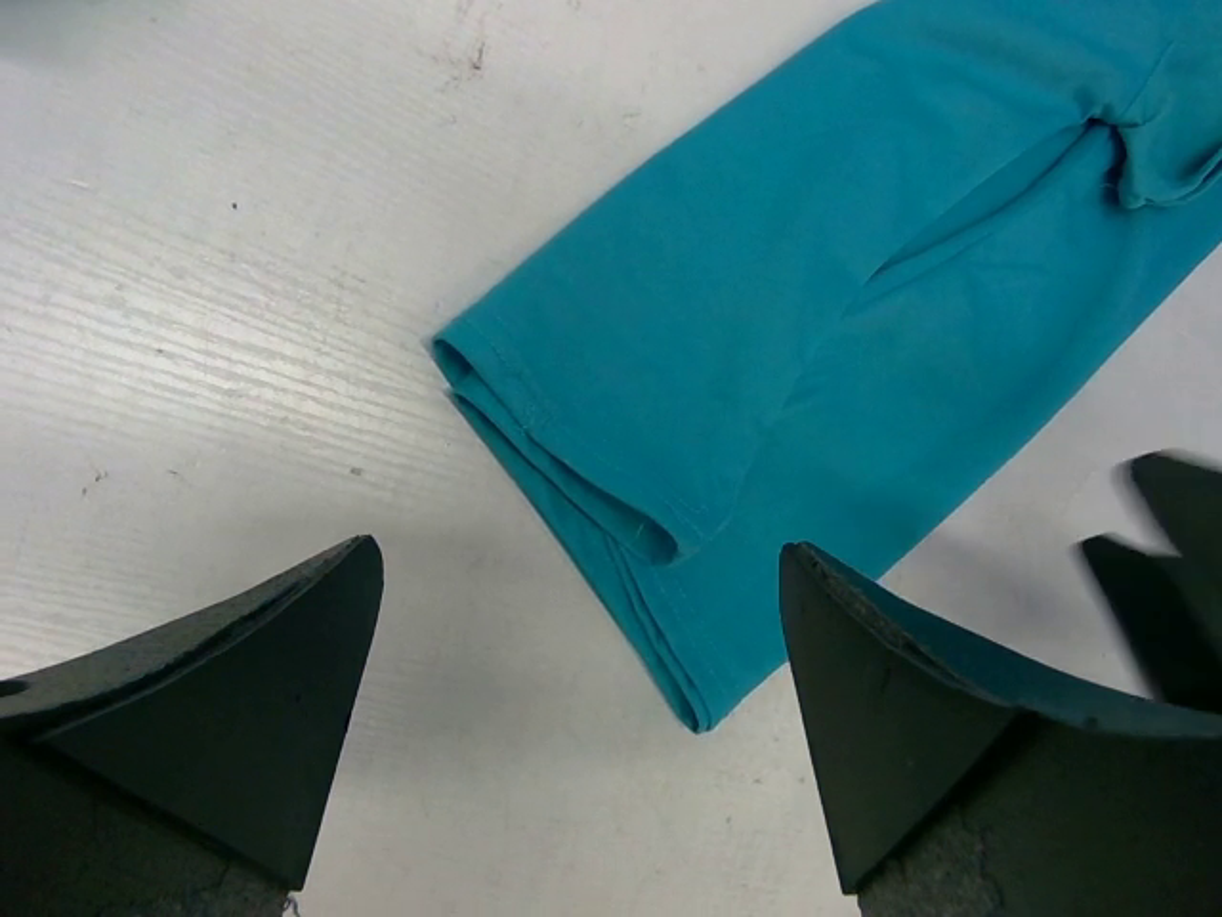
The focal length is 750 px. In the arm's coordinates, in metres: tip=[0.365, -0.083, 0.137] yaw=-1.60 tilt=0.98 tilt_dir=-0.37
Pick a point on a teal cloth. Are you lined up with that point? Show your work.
Teal cloth: at (804, 329)
Going straight down, the gripper lands at: (442, 518)
Gap right in the picture ≈ 0.146 m
Gap up in the picture ≈ 0.076 m
Picture right, in the arm's axes = (cos(yaw), sin(yaw)) = (cos(-1.60), sin(-1.60)) = (-0.029, -1.000)
Picture up, in the arm's axes = (-sin(yaw), cos(yaw)) = (1.000, -0.029)
Move = gap right * picture right + gap up * picture up = 0.146 * (-0.029, -1.000) + 0.076 * (1.000, -0.029) = (0.072, -0.148) m
New position = tip + move = (0.365, -0.083) + (0.072, -0.148) = (0.437, -0.231) m
Distance to move = sqrt(0.072^2 + (-0.148)^2) = 0.165 m
Lined up (within 0.02 m)? 0.165 >= 0.02, so no
